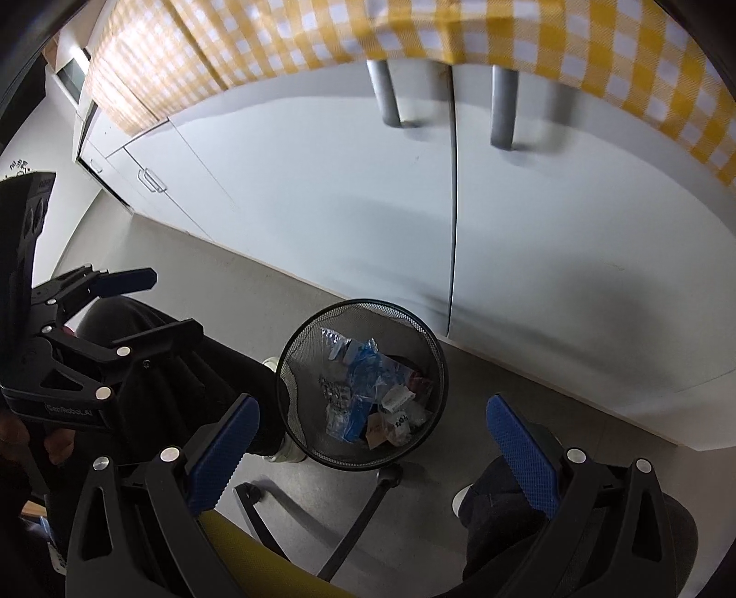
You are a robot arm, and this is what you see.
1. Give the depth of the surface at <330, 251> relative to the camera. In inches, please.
I'd say 18.3 in.
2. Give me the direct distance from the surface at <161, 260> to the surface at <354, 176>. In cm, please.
Approximately 128.6 cm.
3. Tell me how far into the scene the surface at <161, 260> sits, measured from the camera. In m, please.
The depth is 1.074 m.
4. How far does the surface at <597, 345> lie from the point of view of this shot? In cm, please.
Roughly 29.6 cm from the viewpoint.
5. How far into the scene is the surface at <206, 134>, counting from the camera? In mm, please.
The depth is 278 mm.
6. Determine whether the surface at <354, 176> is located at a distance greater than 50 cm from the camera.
No.
